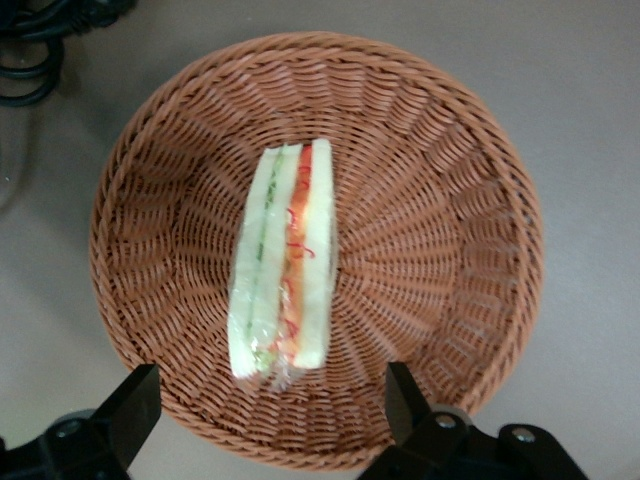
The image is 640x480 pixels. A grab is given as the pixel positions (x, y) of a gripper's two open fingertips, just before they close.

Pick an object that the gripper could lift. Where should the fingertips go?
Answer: [[206, 296], [348, 345]]

